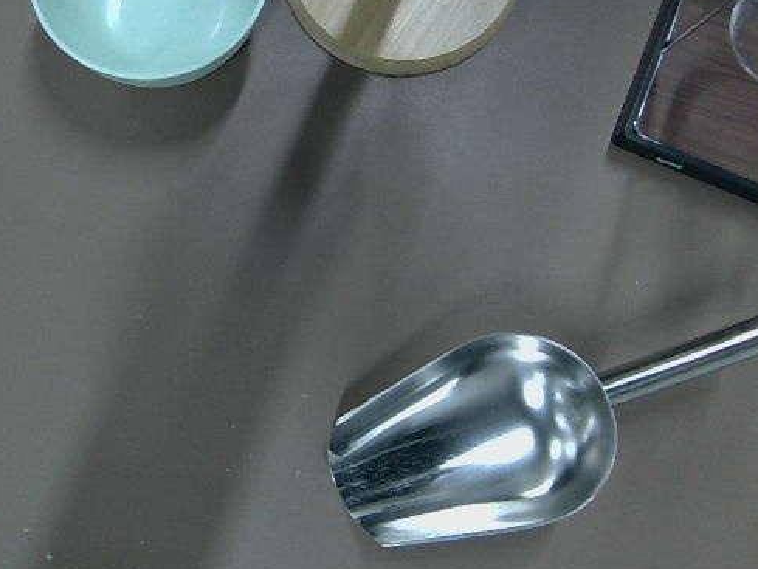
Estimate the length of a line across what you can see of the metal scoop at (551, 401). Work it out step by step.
True size: about 9.0 cm
Edges: (543, 339), (566, 515)
Size in the image = sqrt((566 - 543)^2 + (515 - 339)^2) = 177 px
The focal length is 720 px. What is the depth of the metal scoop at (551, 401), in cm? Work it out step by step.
Depth = focal length * true size / size in the image = 720 * 9.0 / 177 = 36.6 cm
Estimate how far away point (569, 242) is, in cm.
42.4
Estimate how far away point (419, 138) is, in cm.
43.6
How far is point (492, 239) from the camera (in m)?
0.425
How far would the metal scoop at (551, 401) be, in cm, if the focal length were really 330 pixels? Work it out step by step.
Depth = focal length * true size / size in the image = 330 * 9.0 / 177 = 16.8 cm
